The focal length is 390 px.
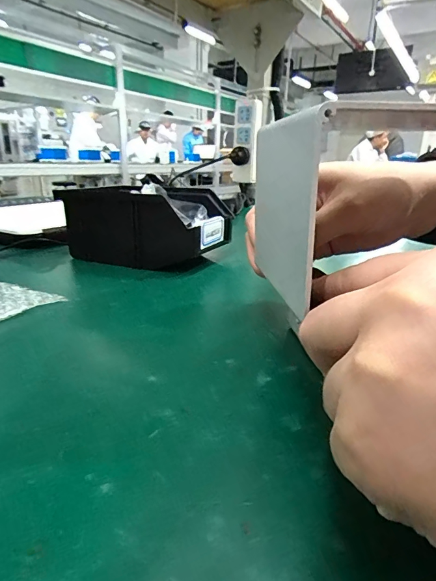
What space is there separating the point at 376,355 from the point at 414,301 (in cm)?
1.7

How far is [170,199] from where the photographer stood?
0.460 metres

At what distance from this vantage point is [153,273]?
0.390 metres

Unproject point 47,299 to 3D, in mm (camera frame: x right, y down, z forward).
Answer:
(-133, 7, 307)

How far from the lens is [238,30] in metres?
0.808

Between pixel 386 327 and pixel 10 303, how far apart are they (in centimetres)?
27.3

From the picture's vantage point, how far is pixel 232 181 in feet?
2.921

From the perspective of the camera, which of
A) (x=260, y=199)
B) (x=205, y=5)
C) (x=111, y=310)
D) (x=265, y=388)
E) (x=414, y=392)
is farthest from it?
(x=205, y=5)

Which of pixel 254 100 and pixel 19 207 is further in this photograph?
pixel 254 100

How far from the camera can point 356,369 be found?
100 mm

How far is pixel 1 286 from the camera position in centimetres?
33.3

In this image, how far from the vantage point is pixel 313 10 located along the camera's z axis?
2.538 ft

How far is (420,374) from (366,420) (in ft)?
0.055

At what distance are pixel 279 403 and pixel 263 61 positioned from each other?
2.715ft

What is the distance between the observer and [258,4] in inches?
31.26

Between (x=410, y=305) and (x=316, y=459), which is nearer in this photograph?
(x=410, y=305)

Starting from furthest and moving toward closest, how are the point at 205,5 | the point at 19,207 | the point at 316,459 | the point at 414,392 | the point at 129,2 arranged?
the point at 205,5 > the point at 19,207 > the point at 129,2 > the point at 316,459 > the point at 414,392

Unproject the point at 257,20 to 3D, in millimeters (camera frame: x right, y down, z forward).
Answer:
(80, -550, 801)

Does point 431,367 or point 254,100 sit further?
point 254,100

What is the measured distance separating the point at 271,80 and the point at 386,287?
2.842ft

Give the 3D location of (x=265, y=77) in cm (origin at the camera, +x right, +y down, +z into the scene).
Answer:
(9.9, -44.8, 82.7)

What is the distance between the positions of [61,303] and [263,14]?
77.5cm

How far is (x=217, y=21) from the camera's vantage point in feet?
2.779
